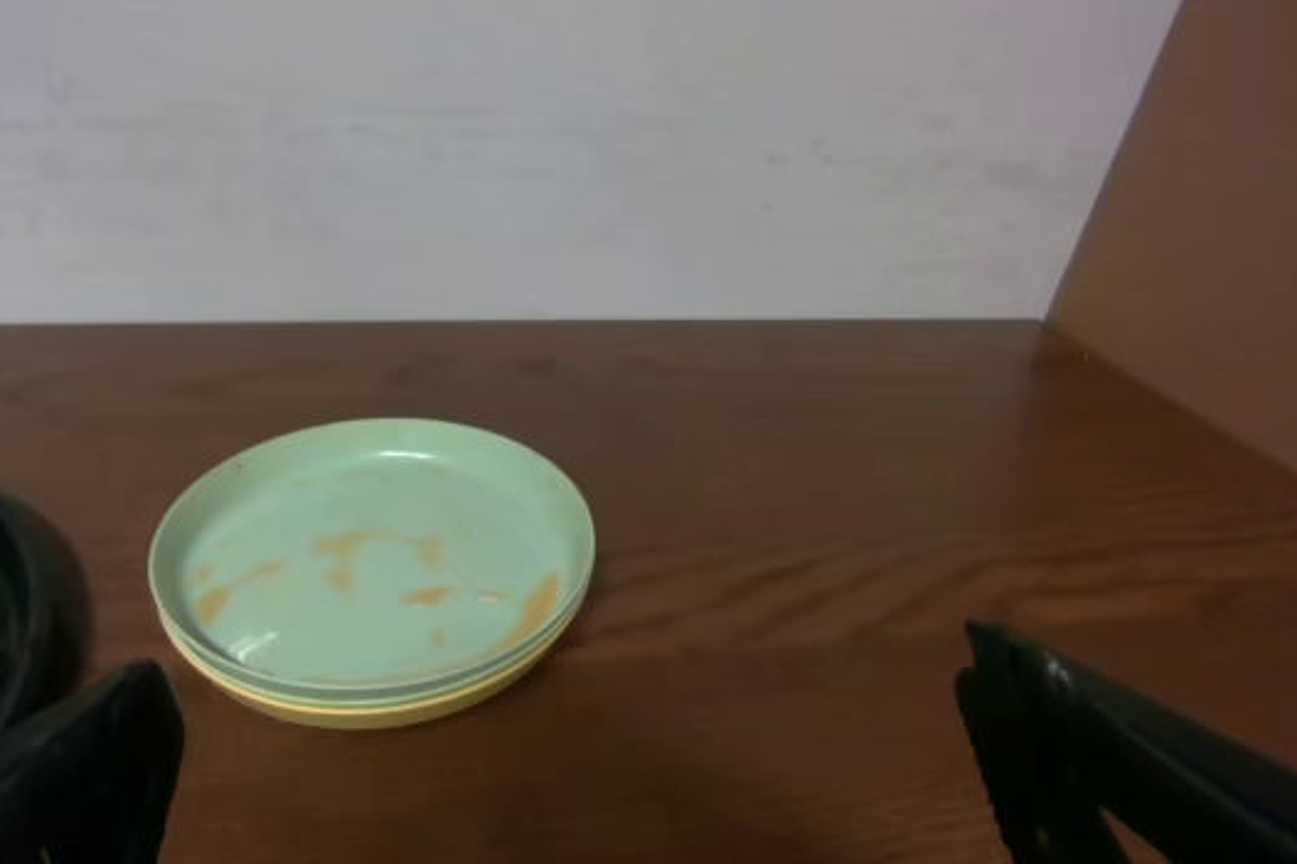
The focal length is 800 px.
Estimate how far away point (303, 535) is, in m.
0.36
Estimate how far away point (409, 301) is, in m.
0.60
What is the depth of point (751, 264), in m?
0.63
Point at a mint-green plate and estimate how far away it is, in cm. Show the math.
Pixel: (372, 552)
Edge pixels: (150, 575), (592, 546)
Span in pixels = sqrt((592 - 150)**2 + (575 - 546)**2) = 443 px
Real span ~ 18.1 cm
Distance from the camera = focal length * real span / span in pixels = 800 * 18.1 / 443 = 32.7 cm
